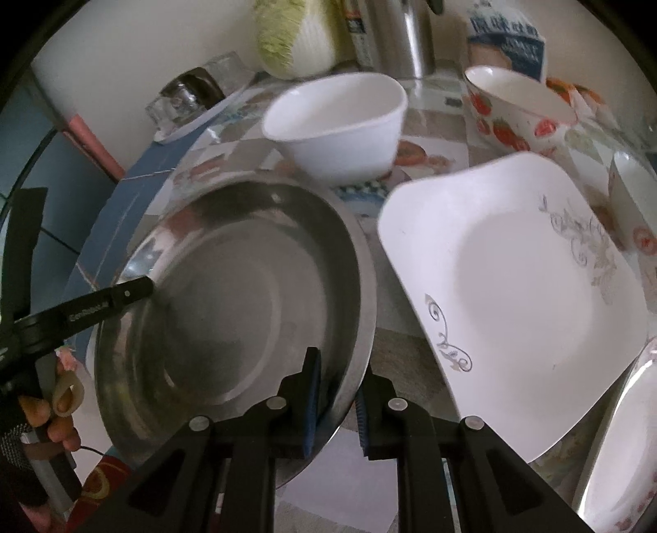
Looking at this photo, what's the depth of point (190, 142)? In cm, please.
32.6 cm

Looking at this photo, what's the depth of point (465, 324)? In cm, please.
12.3 cm

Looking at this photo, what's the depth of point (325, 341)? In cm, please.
13.7 cm

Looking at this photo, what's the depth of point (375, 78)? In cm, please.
15.8 cm

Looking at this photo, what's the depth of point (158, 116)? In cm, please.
35.6 cm

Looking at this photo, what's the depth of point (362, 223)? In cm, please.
17.4 cm

